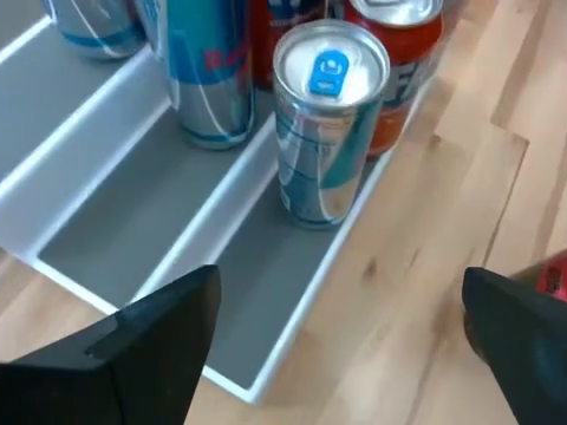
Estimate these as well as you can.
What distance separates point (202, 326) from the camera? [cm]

9.4 cm

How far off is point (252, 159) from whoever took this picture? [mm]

265 mm

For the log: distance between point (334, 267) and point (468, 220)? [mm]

127 mm

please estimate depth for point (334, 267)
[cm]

30.6 cm

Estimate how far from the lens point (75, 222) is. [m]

0.238 m

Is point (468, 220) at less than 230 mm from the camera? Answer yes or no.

no

